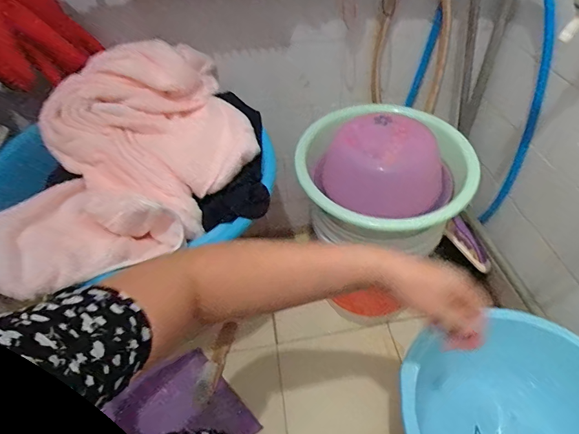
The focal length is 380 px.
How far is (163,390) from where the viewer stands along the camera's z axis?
0.894 m

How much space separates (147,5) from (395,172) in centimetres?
51.0

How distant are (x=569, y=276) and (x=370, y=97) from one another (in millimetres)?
581

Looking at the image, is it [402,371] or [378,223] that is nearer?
[402,371]

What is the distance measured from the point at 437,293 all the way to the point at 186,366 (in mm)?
753

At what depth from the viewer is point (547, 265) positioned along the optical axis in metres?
0.793

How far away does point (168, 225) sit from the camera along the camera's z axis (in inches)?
23.66

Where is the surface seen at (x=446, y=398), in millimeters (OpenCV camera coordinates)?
(275, 318, 648)

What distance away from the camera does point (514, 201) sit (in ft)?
2.795

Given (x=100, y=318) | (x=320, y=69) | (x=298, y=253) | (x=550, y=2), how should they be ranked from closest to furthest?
(x=100, y=318) < (x=298, y=253) < (x=550, y=2) < (x=320, y=69)

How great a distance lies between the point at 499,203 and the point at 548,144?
21.1 cm

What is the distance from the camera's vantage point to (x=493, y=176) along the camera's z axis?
947 millimetres

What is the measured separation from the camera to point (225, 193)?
25.81 inches

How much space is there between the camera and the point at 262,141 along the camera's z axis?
27.57 inches

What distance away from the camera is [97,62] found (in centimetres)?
70.2

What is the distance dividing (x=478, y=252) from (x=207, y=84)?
0.788 m

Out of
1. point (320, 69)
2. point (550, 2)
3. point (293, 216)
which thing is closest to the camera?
point (550, 2)

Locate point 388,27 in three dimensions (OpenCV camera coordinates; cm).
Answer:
(20.9, -40.0, 79.4)

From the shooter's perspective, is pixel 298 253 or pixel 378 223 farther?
pixel 378 223

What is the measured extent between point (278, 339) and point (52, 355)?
77.8 cm

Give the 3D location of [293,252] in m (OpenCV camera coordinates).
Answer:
(0.005, 0.037, 0.393)

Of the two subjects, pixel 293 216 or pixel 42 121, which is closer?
pixel 42 121

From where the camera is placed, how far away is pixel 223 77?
0.830 meters
